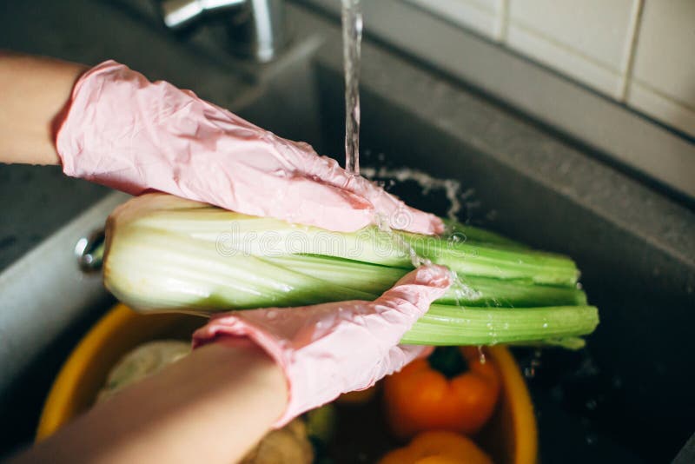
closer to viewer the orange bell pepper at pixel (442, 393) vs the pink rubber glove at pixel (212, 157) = pink rubber glove
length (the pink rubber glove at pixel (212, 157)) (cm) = 23.9
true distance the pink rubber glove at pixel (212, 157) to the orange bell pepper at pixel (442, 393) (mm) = 231
